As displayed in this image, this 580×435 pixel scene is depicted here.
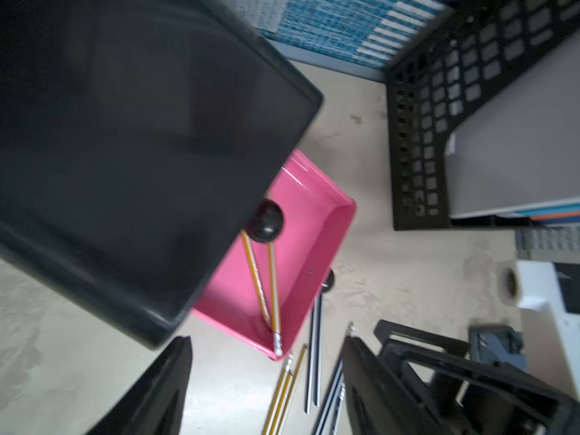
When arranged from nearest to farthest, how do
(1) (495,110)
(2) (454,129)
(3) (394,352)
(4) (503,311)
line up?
1. (3) (394,352)
2. (1) (495,110)
3. (2) (454,129)
4. (4) (503,311)

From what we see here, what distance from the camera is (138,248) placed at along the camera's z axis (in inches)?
4.37

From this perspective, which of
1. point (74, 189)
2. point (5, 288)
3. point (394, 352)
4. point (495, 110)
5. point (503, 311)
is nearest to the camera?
point (74, 189)

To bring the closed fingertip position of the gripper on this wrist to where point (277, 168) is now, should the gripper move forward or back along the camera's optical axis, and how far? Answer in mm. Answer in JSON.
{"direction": "forward", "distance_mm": 42}

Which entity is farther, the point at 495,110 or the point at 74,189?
the point at 495,110

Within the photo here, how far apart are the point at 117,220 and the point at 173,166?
1.39 inches

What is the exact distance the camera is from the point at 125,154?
11.2 cm

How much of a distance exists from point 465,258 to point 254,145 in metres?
0.481

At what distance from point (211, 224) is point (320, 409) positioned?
33.3 centimetres

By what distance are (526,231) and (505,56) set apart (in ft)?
1.366

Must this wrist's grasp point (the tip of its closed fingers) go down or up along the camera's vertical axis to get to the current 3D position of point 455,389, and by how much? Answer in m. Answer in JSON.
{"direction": "down", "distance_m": 0.048}

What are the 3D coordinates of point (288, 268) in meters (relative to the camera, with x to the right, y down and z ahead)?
(-0.003, 0.055, 0.281)

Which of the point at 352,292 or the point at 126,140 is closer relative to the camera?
the point at 126,140

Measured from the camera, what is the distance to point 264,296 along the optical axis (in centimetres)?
26.2

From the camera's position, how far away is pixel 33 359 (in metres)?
0.229

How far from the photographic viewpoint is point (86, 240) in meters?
0.104

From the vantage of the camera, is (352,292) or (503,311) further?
(503,311)

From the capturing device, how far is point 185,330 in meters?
0.283

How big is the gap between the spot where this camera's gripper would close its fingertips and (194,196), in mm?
77

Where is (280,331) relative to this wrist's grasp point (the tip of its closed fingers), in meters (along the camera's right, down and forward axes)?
(-0.004, 0.059, 0.153)

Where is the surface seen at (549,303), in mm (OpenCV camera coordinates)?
(176, 55, 181)

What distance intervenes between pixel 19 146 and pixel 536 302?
0.319m

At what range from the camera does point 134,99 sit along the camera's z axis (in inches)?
4.49

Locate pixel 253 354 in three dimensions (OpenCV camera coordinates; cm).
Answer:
(-4.7, 16.3, 31.0)

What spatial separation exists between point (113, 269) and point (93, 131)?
6.2cm

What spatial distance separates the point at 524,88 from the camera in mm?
258

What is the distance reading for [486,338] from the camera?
42.8 centimetres
